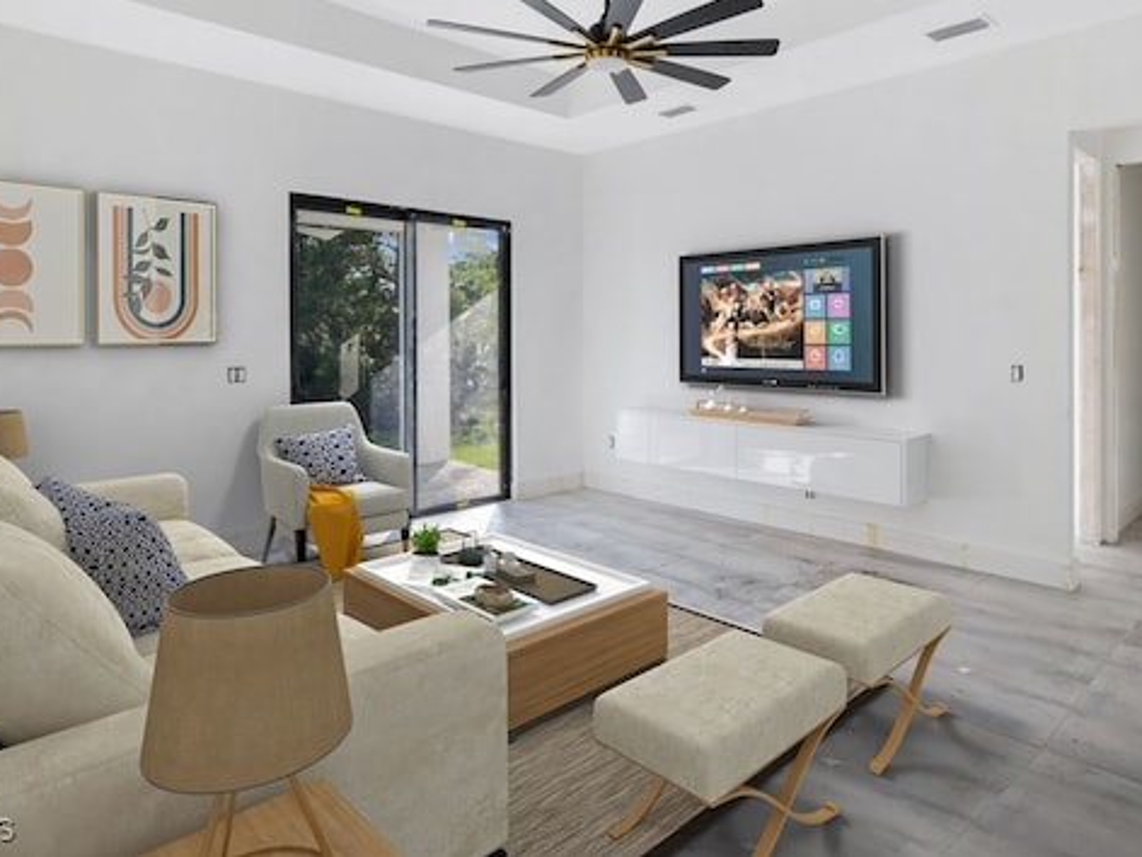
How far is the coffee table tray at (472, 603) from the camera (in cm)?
283.2
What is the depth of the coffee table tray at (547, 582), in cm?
301.8
